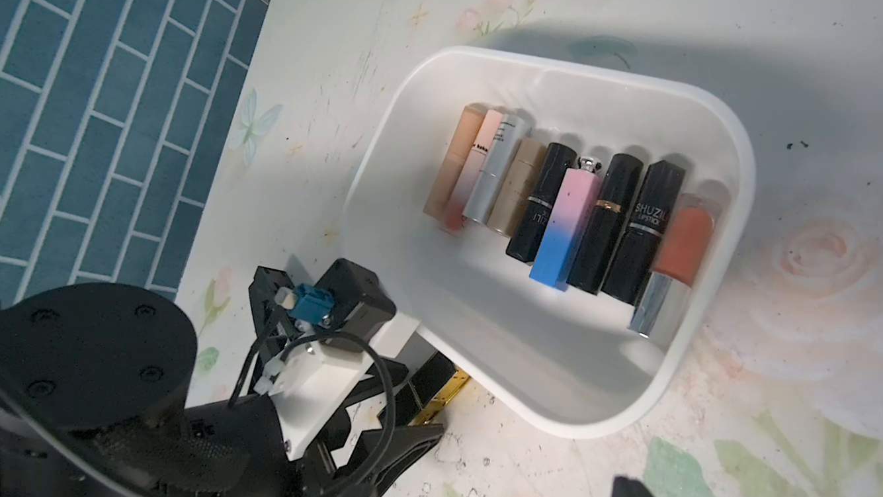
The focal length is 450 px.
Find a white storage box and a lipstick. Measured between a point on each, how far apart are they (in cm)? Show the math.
White storage box: pixel (548, 349), depth: about 28.5 cm
Lipstick: pixel (575, 202), depth: about 27.9 cm
Offset in the image plane: about 8.8 cm
Depth offset = 28.5 - 27.9 = 0.6 cm
Total distance = sqrt(offset in the image plane^2 + depth offset^2) = sqrt(8.8^2 + 0.6^2) = 8.8 cm
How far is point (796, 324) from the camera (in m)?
0.22
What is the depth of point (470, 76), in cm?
32.4
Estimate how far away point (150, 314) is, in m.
0.16
